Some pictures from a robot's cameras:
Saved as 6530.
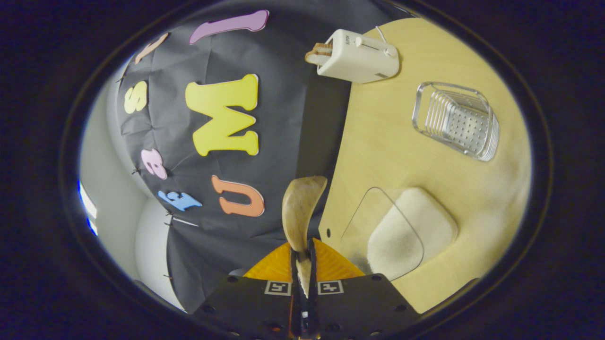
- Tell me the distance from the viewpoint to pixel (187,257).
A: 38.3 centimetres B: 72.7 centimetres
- B
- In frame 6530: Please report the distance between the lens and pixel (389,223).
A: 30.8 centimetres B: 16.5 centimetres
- A
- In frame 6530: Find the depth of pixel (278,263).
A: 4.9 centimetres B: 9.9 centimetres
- B
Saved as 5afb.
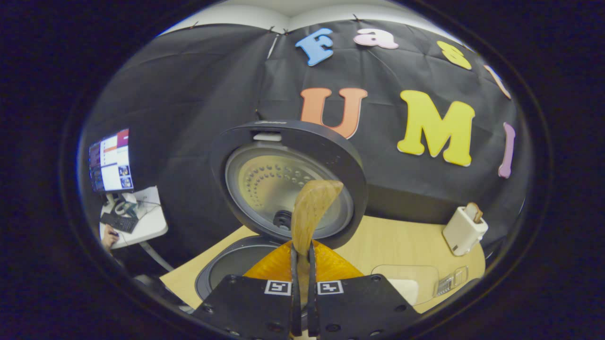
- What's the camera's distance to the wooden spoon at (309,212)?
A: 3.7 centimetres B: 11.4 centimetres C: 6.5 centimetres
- B
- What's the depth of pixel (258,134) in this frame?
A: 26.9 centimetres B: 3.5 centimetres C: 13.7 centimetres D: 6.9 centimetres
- C
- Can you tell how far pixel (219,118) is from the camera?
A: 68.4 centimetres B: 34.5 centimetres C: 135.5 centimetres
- A
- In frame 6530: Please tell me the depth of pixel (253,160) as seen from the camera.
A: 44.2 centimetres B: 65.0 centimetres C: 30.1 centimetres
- B
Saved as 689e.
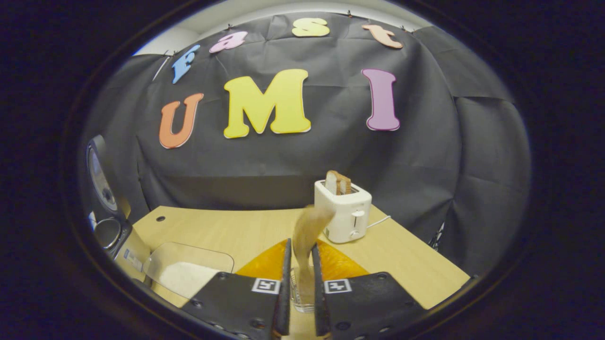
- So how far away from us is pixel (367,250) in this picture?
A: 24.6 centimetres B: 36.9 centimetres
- B
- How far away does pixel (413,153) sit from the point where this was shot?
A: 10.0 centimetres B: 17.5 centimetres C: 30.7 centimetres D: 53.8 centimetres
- D
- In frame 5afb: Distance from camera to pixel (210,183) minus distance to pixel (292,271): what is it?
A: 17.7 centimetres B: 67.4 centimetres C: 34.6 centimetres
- B
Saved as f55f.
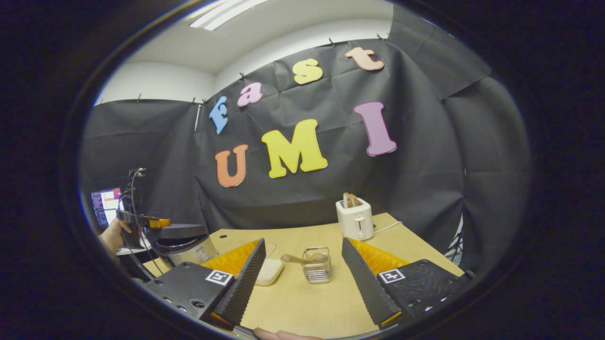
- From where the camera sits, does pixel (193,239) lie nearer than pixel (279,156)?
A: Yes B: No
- A
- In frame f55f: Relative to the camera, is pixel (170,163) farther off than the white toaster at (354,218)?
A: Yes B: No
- A
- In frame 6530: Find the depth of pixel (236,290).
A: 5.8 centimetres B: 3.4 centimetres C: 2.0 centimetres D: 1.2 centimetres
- A
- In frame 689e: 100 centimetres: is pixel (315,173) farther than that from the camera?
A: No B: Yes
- A
